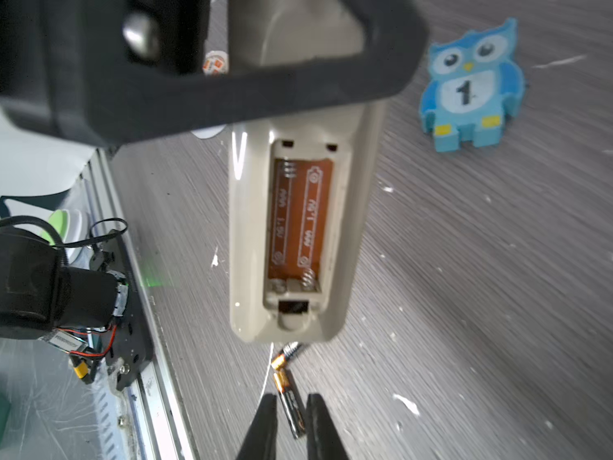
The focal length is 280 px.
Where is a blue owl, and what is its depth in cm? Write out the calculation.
Pixel: (474, 91)
Opposite edges: (463, 36), (478, 146)
Size in the image = sqrt((478 - 463)**2 + (146 - 36)**2) = 111 px
Real size ~ 7.0 cm
Distance = focal length * real size / size in the image = 280 * 7.0 / 111 = 17.7 cm
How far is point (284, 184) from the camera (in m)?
0.090
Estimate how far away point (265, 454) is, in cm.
6.6
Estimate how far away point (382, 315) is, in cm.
18.8
